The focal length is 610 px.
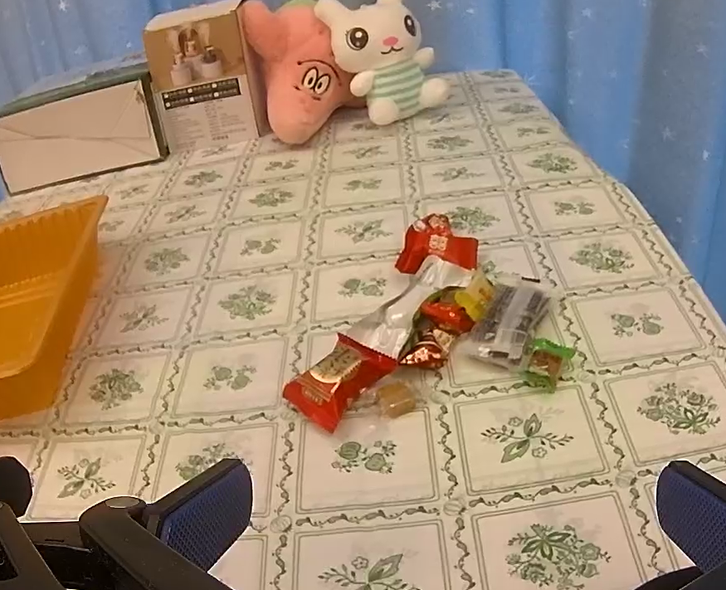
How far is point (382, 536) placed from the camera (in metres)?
0.31

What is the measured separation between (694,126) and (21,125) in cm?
100.2

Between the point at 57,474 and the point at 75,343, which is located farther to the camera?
the point at 75,343

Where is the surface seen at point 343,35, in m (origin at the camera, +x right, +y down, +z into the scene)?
(-0.030, -0.308, 0.695)

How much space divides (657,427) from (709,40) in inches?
28.47

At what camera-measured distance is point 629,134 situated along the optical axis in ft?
3.10

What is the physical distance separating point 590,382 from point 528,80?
690mm

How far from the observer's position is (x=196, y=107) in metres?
0.75

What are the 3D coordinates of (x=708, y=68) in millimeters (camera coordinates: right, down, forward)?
(516, -357, 801)

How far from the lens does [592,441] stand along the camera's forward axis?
0.34 metres

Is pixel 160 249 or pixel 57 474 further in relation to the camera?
pixel 160 249

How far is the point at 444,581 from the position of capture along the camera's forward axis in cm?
28.7

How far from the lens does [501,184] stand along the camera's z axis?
59.1cm

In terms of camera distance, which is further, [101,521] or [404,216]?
[404,216]

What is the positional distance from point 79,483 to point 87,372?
113mm

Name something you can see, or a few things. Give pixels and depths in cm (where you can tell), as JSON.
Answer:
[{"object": "long red pack", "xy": [333, 378], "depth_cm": 38.1}, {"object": "green sweet", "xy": [546, 362], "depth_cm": 37.9}, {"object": "clear dark-printed pack", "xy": [511, 324]}, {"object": "small red pack", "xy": [436, 246], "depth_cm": 48.1}, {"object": "brown sweet", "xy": [397, 399], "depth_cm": 38.1}]

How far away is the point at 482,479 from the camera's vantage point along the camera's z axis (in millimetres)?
332

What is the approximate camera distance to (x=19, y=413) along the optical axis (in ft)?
1.37
